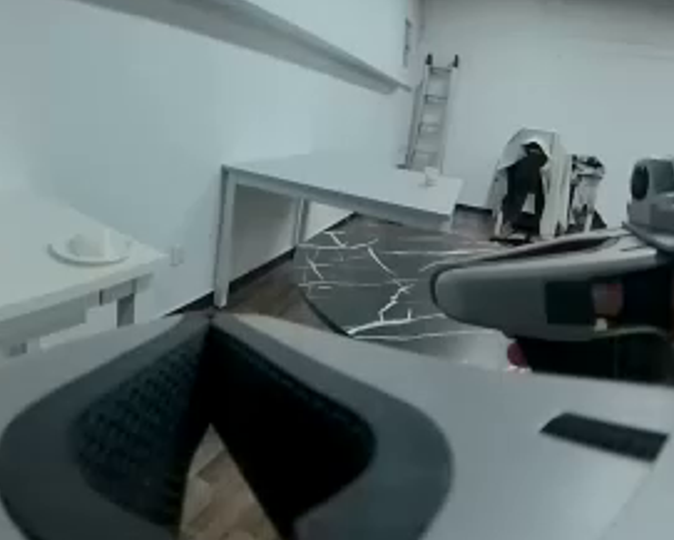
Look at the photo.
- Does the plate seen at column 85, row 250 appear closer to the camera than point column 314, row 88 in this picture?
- Yes
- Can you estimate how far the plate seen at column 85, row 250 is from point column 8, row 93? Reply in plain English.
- The segment joining point column 8, row 93 and the plate seen at column 85, row 250 has a length of 0.58m.
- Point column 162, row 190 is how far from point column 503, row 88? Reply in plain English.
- The distance separating point column 503, row 88 and point column 162, row 190 is roughly 4.58m.
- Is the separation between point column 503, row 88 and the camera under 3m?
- No
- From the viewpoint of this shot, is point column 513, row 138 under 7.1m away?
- Yes
